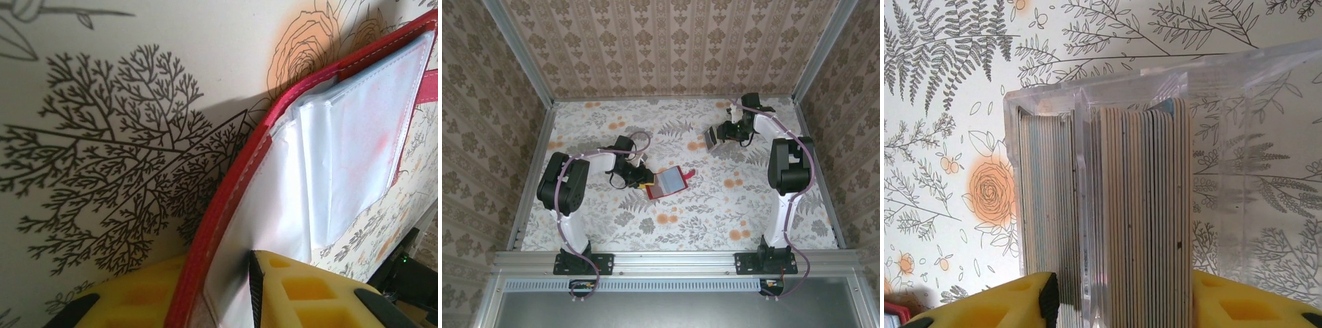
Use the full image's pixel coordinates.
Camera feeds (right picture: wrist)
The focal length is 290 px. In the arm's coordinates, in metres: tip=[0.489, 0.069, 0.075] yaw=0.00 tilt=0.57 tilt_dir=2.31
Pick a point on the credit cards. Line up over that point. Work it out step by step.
Credit cards: at (1142, 205)
Going straight down, the gripper lands at: (1115, 283)
Error right in the image ≈ 0.014 m
Error up in the image ≈ 0.028 m
Image right, in the arm's axes = (cos(yaw), sin(yaw)) = (cos(0.00), sin(0.00)) = (1.000, 0.000)
Image up, in the arm's axes = (-sin(yaw), cos(yaw)) = (0.000, 1.000)
Move = error right × image right + error up × image up = 0.014 × (1.000, 0.000) + 0.028 × (0.000, 1.000) = (0.014, 0.028) m
New position = tip + move = (0.489, 0.069) + (0.014, 0.028) = (0.503, 0.097) m
Distance to move = √(0.014² + 0.028²) = 0.031 m
Lined up to begin with (within 0.02 m)? 0.031 ≥ 0.02, so no
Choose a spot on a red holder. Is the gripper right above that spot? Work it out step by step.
Red holder: at (886, 311)
Going straight down, the gripper lands at: (1115, 283)
Error right in the image ≈ -0.224 m
Error up in the image ≈ -0.076 m
Image right, in the arm's axes = (cos(yaw), sin(yaw)) = (cos(0.00), sin(0.00)) = (1.000, 0.000)
Image up, in the arm's axes = (-sin(yaw), cos(yaw)) = (0.000, 1.000)
Move = error right × image right + error up × image up = -0.224 × (1.000, 0.000) + (-0.076) × (0.000, 1.000) = (-0.224, -0.076) m
New position = tip + move = (0.489, 0.069) + (-0.224, -0.076) = (0.265, -0.007) m
Distance to move = √((-0.224)² + (-0.076)²) = 0.237 m
Lined up (within 0.02 m)? 0.237 ≥ 0.02, so no
